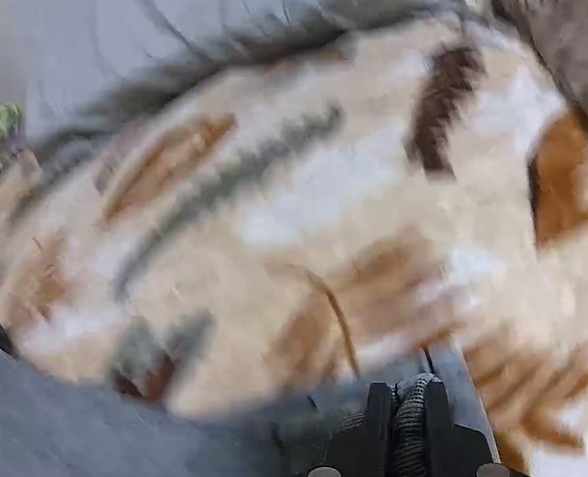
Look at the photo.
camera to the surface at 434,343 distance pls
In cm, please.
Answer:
16.8 centimetres
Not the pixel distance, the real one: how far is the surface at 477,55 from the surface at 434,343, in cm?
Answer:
29.9 centimetres
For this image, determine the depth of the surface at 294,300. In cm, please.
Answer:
22.0 centimetres
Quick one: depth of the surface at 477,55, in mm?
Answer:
342 millimetres
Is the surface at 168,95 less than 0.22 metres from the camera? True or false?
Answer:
false
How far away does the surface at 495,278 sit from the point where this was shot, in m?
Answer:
0.179 metres
